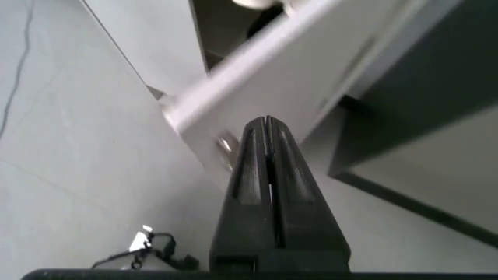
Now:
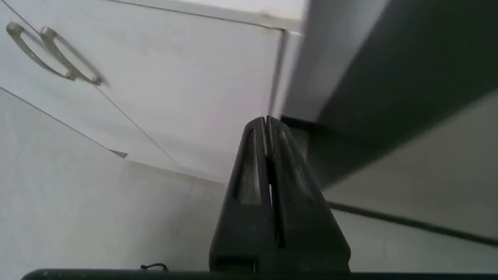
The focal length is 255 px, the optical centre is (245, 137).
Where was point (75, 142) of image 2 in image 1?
[113, 78]
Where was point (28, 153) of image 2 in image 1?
[66, 80]
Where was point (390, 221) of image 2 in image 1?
[417, 216]
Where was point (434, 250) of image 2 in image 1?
[458, 254]
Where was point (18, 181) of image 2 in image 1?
[53, 105]
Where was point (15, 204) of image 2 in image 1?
[48, 127]
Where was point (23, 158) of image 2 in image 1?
[61, 84]
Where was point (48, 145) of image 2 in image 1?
[86, 75]
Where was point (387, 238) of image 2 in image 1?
[411, 232]
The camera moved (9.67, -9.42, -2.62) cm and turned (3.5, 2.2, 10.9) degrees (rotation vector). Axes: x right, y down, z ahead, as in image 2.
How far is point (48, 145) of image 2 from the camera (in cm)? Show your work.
Match in image 1: (86, 75)
Lens distortion: small
Without the rotation = (86, 75) rotated by (-3.5, -2.2, -10.9) degrees = (66, 122)
Shift in y = 122 - 145 = -23 px
Pixels from centre = 122 - 137 = -15 px
Depth = (focal length * move down - pixels from centre * move ahead) / shift = (255 * (-9.42) - (-15) * (-2.62)) / (-23) = (-2402.1 - 39.3) / (-23) = -2441.4 / (-23) = 106.1 cm
